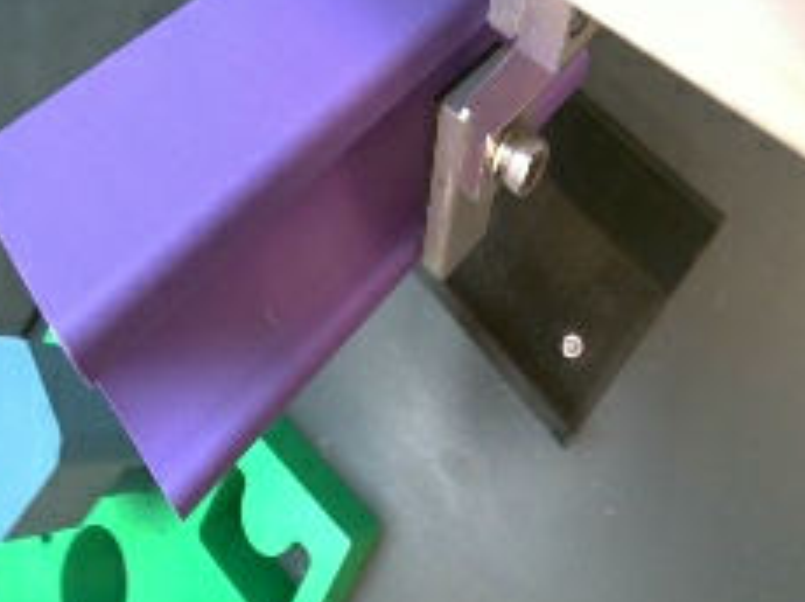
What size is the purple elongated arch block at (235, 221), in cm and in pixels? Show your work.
Actual size: about 10.7 cm
Edge pixels: (64, 342), (488, 45)
Size in pixels = sqrt((488 - 64)^2 + (342 - 45)^2) = 518 px
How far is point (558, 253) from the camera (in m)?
0.29
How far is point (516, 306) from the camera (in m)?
0.30
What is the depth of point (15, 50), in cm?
37.5
